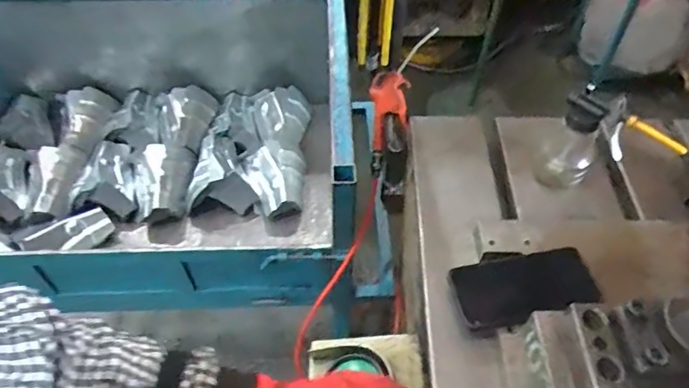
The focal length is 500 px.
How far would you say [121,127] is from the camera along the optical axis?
4.212 ft

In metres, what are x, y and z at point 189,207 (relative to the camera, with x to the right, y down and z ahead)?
(-0.366, 0.033, 1.177)

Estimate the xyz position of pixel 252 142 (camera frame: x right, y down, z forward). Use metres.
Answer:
(-0.241, -0.134, 1.302)

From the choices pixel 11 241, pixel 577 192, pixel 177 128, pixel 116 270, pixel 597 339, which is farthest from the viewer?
pixel 177 128

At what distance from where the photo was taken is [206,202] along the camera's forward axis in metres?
1.177

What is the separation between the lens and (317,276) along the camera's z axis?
3.373 feet

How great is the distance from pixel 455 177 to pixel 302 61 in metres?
0.771

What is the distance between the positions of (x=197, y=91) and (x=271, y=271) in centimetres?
63.9

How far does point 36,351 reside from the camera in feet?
1.117

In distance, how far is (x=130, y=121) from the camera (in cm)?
129.4

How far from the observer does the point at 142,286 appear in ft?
3.292

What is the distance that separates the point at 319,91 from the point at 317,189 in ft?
1.087

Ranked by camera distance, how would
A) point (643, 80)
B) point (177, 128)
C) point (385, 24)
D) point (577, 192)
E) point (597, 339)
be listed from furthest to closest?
point (643, 80), point (177, 128), point (385, 24), point (577, 192), point (597, 339)

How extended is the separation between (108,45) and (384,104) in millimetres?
806

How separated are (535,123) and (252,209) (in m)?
0.682

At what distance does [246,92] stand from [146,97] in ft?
0.889

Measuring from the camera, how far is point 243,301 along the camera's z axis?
1071 millimetres

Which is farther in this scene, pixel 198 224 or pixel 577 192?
pixel 198 224

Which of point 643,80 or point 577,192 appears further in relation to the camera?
point 643,80

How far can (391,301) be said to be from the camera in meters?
1.092

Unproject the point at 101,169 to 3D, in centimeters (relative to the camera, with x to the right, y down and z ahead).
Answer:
(-59.9, -6.1, 122.3)

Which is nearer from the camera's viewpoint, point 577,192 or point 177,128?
point 577,192

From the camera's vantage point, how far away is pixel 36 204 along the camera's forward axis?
1145 millimetres
